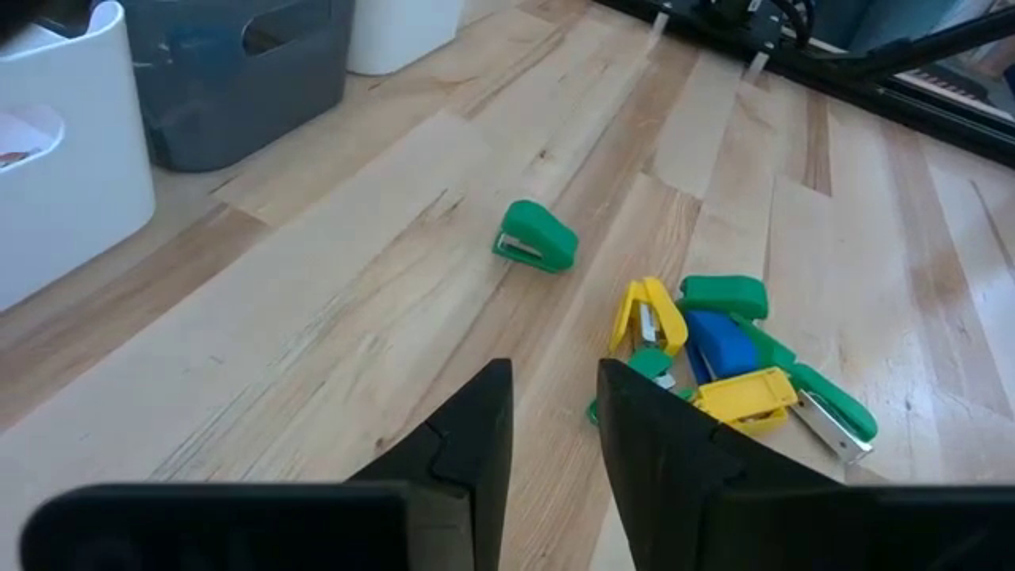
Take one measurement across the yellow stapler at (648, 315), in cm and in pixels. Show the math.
Real size: about 2.8 cm
Edge pixels: (617, 314), (682, 318)
Apparent size = sqrt((682 - 617)^2 + (318 - 314)^2) = 65 px
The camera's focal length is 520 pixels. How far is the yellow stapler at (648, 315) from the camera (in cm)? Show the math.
Distance = focal length * real size / apparent size = 520 * 2.8 / 65 = 22.4 cm
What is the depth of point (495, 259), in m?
0.25
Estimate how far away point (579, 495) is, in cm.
17.7
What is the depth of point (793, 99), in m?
0.48
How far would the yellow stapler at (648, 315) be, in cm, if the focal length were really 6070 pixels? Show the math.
Distance = focal length * real size / apparent size = 6070 * 2.8 / 65 = 261.5 cm
